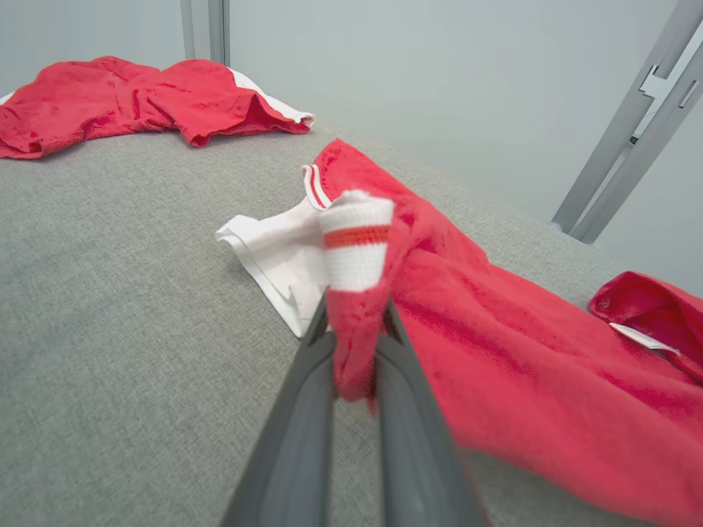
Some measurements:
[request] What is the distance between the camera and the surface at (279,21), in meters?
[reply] Roughly 0.880 meters.
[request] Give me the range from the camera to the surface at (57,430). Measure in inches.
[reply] Roughly 5.6 inches.
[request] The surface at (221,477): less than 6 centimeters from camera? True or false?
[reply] False.
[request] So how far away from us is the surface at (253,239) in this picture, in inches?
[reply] Roughly 8.0 inches.
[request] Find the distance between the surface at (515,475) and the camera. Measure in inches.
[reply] Roughly 6.0 inches.
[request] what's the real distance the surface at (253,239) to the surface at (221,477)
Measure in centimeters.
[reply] Roughly 11.7 centimeters.
